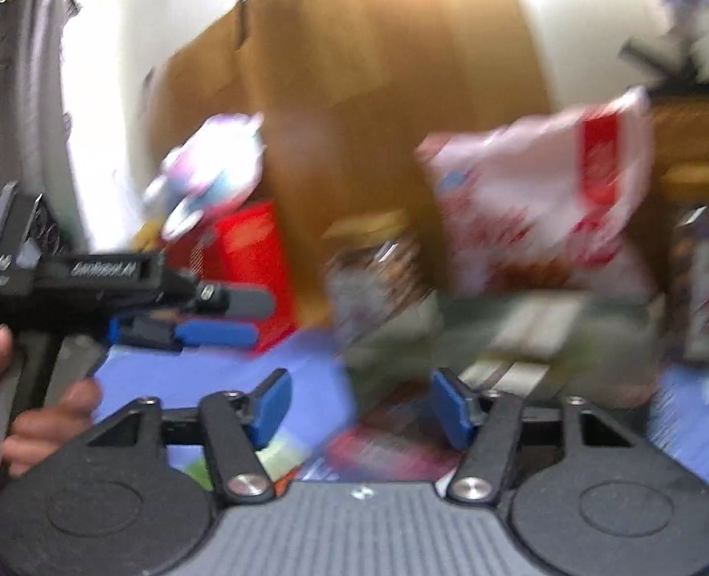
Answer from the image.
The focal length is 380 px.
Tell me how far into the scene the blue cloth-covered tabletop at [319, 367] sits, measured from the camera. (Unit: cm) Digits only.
42.8
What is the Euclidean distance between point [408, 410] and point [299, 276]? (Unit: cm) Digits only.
38.0
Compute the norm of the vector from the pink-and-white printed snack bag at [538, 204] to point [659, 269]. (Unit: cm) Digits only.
13.0
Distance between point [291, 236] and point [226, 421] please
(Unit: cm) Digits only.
49.0
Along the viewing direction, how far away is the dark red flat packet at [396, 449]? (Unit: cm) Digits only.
22.8
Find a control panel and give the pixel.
Control panel not visible.
